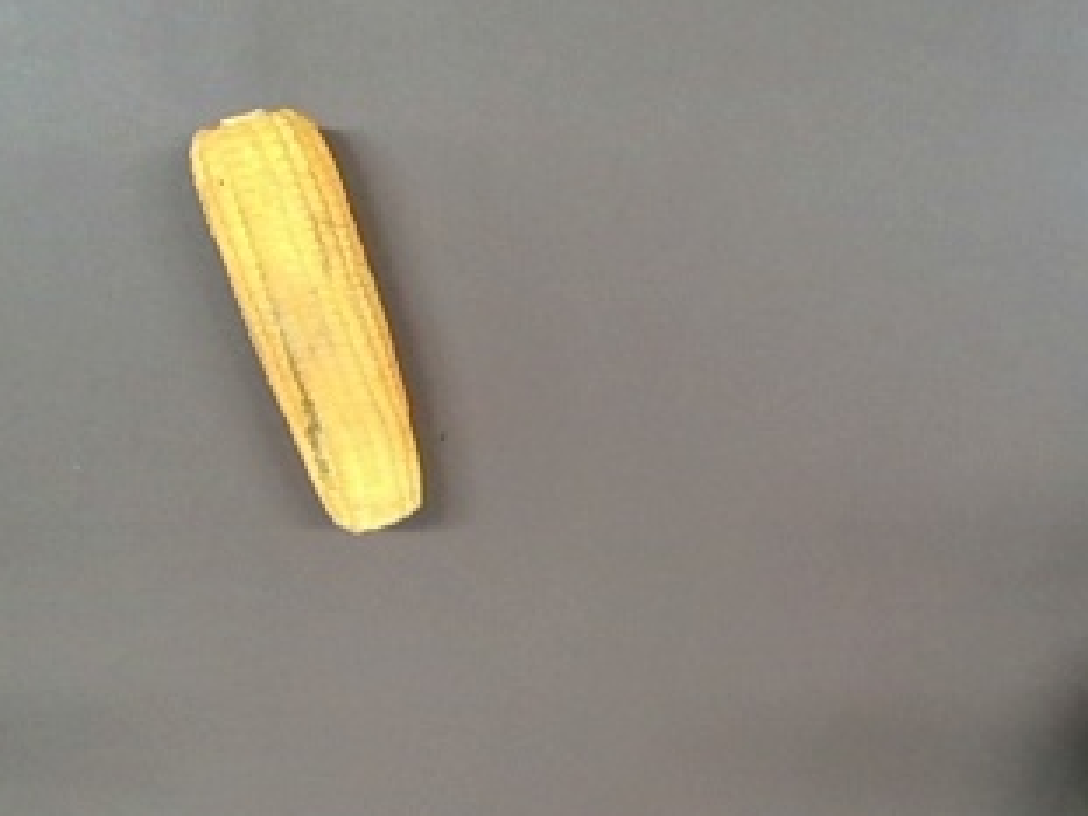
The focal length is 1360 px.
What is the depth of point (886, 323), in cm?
52.6
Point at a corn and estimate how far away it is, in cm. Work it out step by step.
Location: (264, 169)
Endpoints: (245, 113), (383, 528)
Span in the image = sqrt((383 - 245)**2 + (528 - 113)**2) = 437 px
Actual span ~ 15.4 cm
Depth = focal length * actual span / span in the image = 1360 * 15.4 / 437 = 47.9 cm
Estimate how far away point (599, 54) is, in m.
0.497
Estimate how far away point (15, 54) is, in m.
0.494
